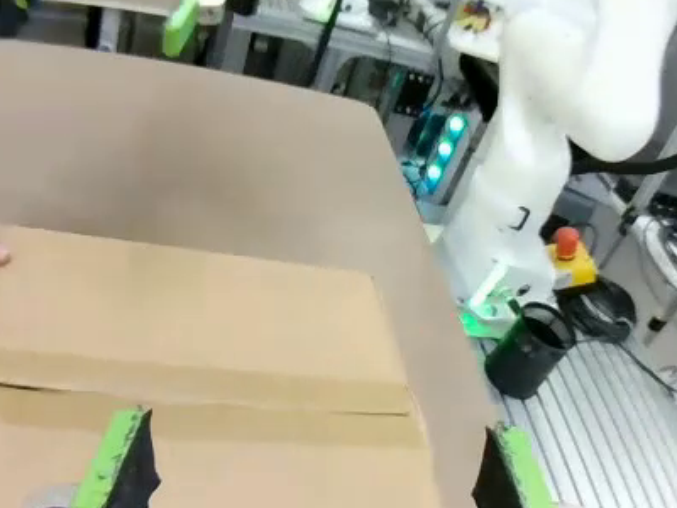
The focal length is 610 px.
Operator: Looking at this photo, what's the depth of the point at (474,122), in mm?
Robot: 2740
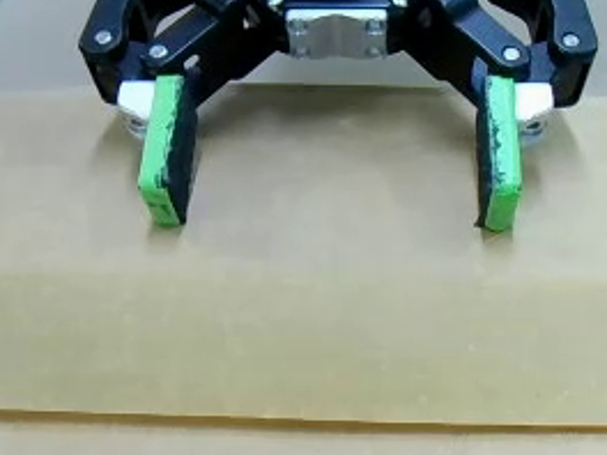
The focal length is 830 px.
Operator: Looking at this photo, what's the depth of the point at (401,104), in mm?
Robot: 291
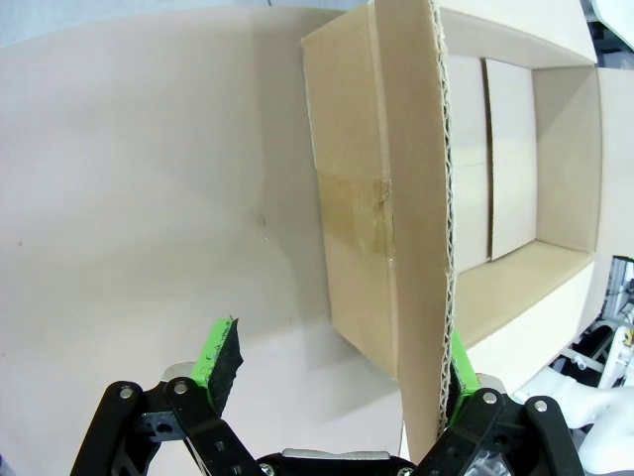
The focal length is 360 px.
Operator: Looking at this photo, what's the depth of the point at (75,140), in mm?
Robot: 203
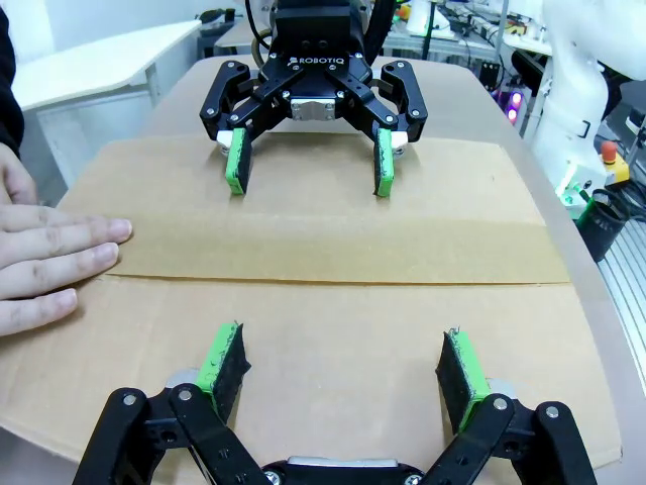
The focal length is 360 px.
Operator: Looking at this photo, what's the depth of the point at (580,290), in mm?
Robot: 293
